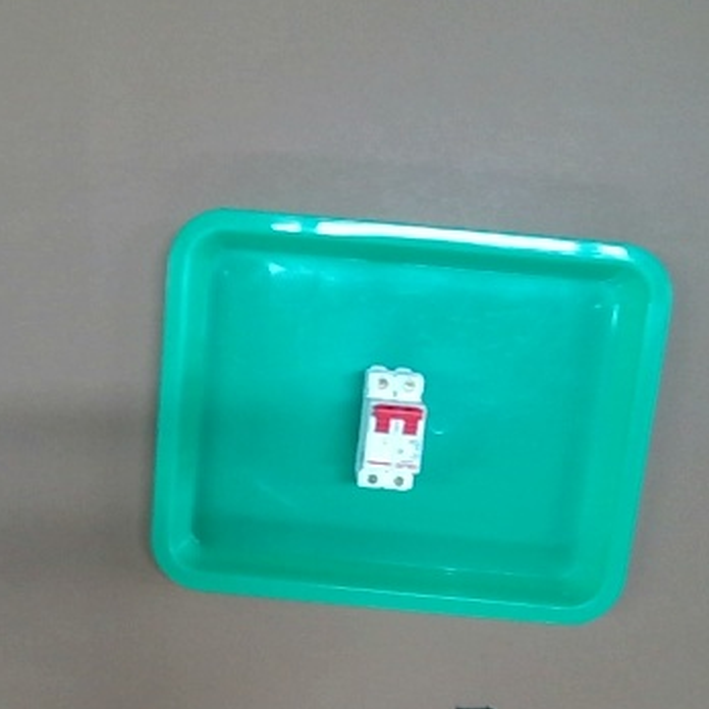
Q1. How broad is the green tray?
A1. approx. 33.3 cm

